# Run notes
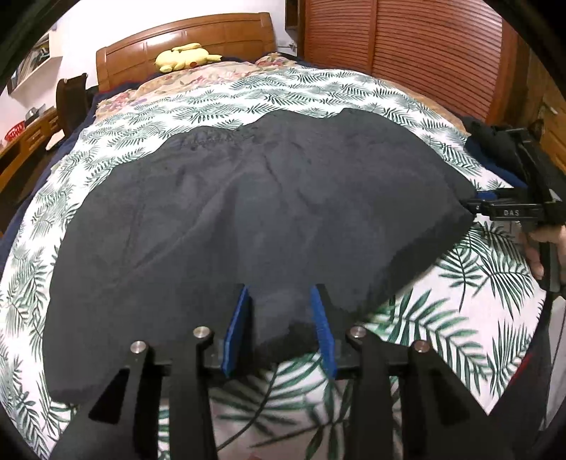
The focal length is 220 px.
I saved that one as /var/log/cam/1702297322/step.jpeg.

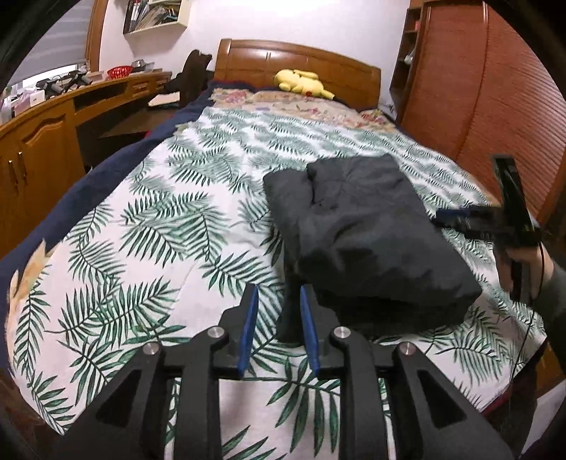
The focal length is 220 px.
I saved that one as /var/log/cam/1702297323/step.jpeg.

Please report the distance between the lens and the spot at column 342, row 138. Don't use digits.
Seventy-nine centimetres

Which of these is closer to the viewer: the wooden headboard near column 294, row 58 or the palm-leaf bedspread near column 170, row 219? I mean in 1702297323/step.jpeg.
The palm-leaf bedspread

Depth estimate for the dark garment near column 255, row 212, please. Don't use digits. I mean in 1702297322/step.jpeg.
Eighteen centimetres

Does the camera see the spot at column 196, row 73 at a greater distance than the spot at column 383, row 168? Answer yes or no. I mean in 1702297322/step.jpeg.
Yes

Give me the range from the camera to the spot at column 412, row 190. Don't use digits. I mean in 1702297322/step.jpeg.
Twenty centimetres

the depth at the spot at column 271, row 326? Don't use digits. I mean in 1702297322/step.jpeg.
Eleven centimetres

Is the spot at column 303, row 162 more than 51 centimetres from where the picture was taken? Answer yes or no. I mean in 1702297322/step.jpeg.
No

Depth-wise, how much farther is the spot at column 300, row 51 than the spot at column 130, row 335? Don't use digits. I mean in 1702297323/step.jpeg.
One hundred twenty-one centimetres

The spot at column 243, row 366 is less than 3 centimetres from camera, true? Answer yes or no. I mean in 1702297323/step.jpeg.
No

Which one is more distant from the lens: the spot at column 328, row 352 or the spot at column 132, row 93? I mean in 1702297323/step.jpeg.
The spot at column 132, row 93

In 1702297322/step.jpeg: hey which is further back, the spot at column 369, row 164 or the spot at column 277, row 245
The spot at column 369, row 164

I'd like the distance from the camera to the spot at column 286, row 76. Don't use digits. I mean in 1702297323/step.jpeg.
One hundred thirty-one centimetres

